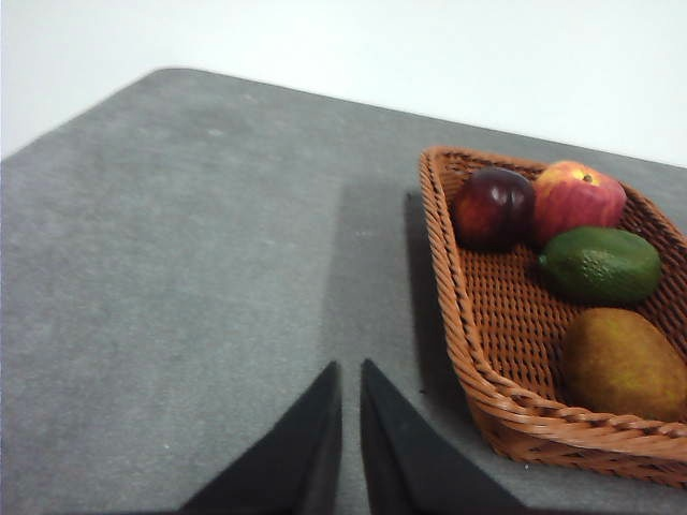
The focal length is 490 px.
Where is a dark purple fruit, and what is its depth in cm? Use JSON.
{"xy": [494, 208], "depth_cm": 36.0}
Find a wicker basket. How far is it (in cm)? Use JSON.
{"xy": [471, 354], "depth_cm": 21.5}
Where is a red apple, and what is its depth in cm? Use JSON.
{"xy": [579, 195], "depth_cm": 36.3}
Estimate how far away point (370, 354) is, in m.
0.29
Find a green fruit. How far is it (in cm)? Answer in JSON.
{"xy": [598, 263], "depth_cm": 32.6}
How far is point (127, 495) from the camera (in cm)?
19.6
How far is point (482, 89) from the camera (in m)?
0.68
